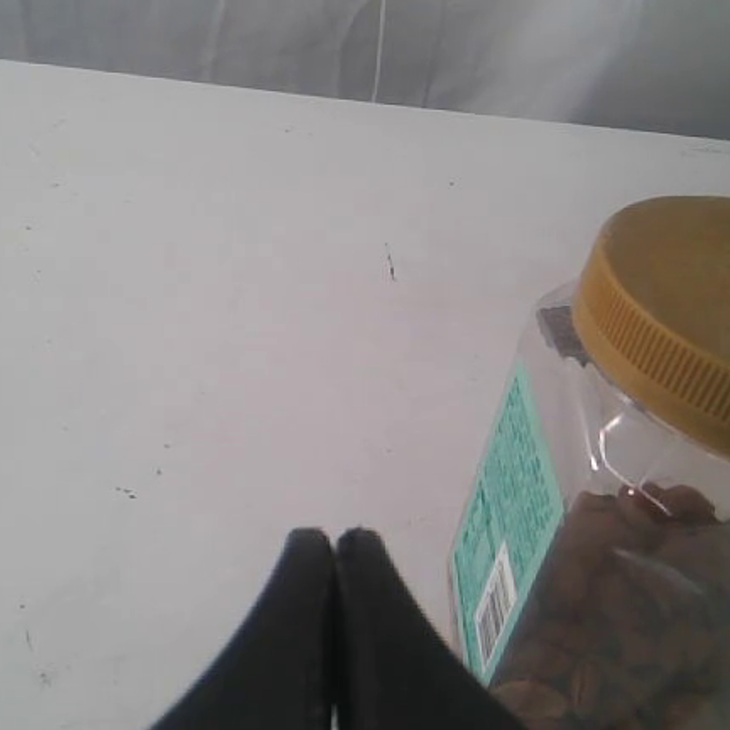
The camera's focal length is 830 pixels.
<question>Which of the image's two halves, left or right, should you print if you want the jar at column 658, row 558 in the print?
[A] right
[B] left</question>
<answer>[A] right</answer>
<question>Of left or right, which half of the picture lacks the lid at column 722, row 308?
[A] left
[B] right</question>
<answer>[A] left</answer>
<question>Reading the photo as a north-up map, which of the jar at column 658, row 558 or the lid at column 722, row 308 would you reach first when walking in from its southern edge?
[A] the lid
[B] the jar</question>
<answer>[B] the jar</answer>
